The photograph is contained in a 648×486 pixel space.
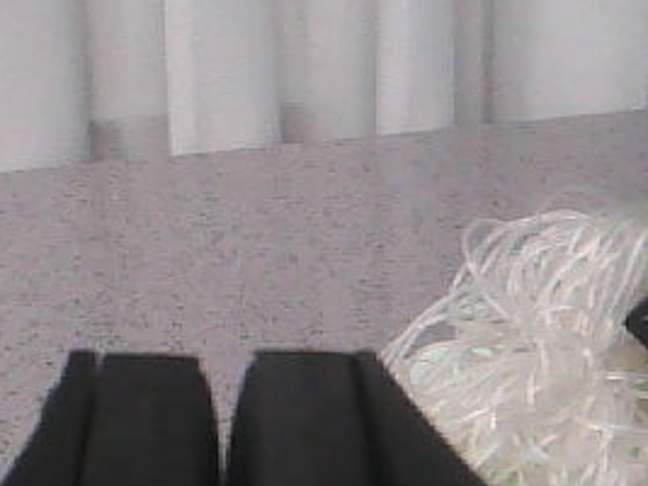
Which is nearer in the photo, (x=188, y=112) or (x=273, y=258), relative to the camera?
(x=273, y=258)

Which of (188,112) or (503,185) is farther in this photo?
(188,112)

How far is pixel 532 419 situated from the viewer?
0.354 m

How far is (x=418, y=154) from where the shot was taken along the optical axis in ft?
2.355

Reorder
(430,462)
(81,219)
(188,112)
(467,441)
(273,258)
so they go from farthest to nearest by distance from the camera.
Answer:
1. (188,112)
2. (81,219)
3. (273,258)
4. (467,441)
5. (430,462)

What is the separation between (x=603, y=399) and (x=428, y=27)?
0.406 m

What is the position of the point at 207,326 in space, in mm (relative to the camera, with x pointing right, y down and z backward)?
(-52, 37, -531)

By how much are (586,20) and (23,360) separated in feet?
1.366

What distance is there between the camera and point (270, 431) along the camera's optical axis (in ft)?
0.331

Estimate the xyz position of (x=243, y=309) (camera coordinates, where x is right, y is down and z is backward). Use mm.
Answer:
(-37, 30, -544)

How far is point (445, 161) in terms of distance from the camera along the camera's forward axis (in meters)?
0.704

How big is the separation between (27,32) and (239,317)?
262 mm

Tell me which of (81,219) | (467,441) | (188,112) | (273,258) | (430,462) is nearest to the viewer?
(430,462)

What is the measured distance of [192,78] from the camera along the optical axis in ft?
2.322

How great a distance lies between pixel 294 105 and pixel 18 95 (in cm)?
17.6

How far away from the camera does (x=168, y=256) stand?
1.970 feet

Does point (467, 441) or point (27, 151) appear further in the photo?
point (27, 151)

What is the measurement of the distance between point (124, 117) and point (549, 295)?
44.1 centimetres

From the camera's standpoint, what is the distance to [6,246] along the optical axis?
61.6cm

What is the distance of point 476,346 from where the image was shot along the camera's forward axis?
383 mm

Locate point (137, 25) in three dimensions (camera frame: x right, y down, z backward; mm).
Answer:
(-116, -135, -728)

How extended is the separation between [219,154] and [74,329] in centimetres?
22.4

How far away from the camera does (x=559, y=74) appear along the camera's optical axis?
2.491 feet
